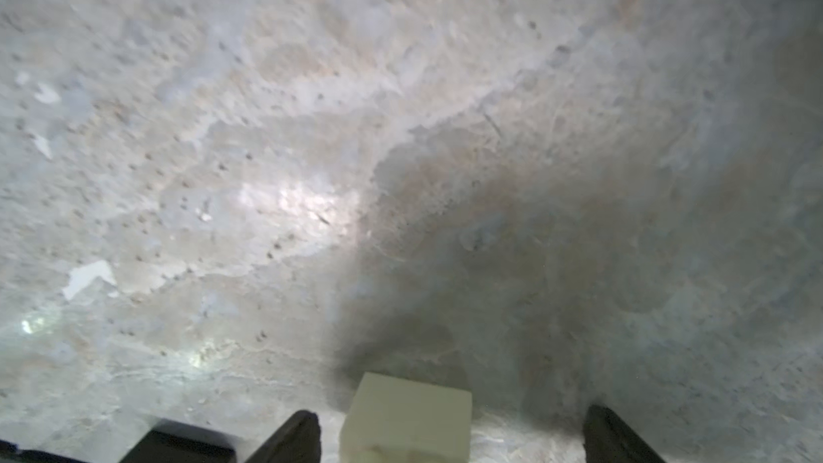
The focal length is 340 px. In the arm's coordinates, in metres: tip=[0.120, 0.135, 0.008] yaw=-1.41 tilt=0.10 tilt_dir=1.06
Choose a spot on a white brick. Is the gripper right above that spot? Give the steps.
White brick: pixel (407, 453)
Where the gripper would land: (448, 427)
Error right in the picture ≈ -0.009 m
Error up in the picture ≈ 0.009 m (measured parallel to the ground, though from here the point appears below the landing spot)
Picture right, in the arm's axes = (cos(yaw), sin(yaw)) = (cos(-1.41), sin(-1.41)) = (0.160, -0.987)
Picture up, in the arm's axes = (-sin(yaw), cos(yaw)) = (0.987, 0.160)
Move = error right · picture right + error up · picture up = -0.009 · (0.160, -0.987) + 0.009 · (0.987, 0.160) = (0.007, 0.010) m
Goal = tip + move = (0.120, 0.135) + (0.007, 0.010) = (0.127, 0.145) m
Distance to move = √(0.007² + 0.010²) = 0.012 m
Lined up (within 0.02 m)? 0.012 < 0.02, so yes
